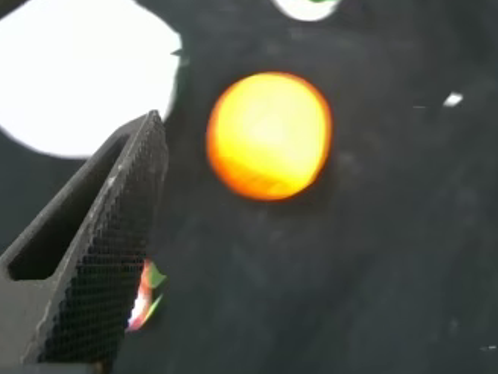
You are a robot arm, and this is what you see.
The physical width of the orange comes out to 72 mm.
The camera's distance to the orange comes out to 275 mm.
